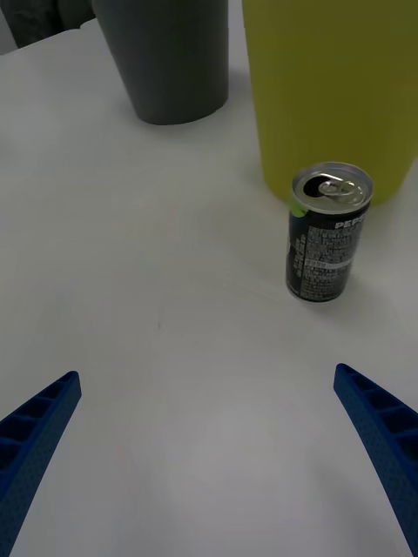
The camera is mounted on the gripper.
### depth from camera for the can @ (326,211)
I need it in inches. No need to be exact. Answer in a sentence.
The z-distance from the camera to the can @ (326,211) is 8in.

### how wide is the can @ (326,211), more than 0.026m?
yes

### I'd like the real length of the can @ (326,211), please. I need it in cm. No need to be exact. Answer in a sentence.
The longest visible dimension of the can @ (326,211) is 11cm.

